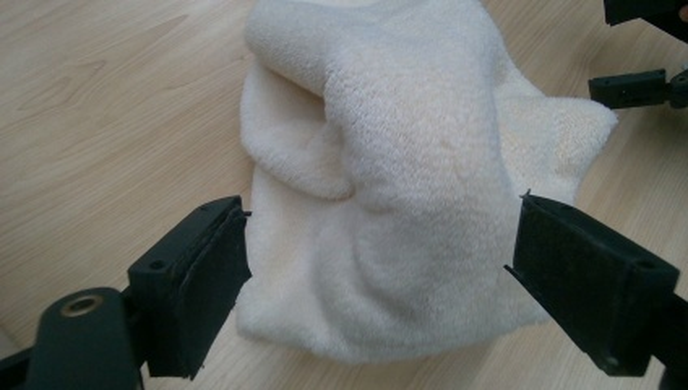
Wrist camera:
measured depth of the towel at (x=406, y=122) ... 0.129 m
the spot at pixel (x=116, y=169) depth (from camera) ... 0.216 m
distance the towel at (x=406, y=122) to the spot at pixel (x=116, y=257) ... 0.175 m
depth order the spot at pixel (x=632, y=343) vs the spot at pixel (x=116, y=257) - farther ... The spot at pixel (x=116, y=257)
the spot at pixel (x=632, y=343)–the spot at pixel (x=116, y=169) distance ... 0.250 m
